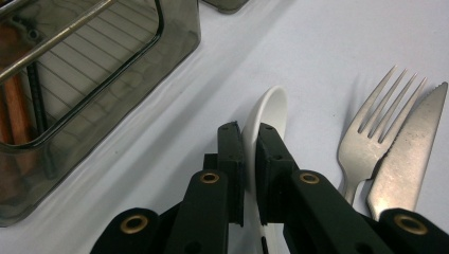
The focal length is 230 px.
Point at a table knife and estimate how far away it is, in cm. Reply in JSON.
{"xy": [399, 177], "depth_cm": 11.8}
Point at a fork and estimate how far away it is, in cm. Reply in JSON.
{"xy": [365, 144], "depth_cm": 12.6}
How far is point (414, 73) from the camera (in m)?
0.150
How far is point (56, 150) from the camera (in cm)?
10.1
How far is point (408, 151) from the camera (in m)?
0.125
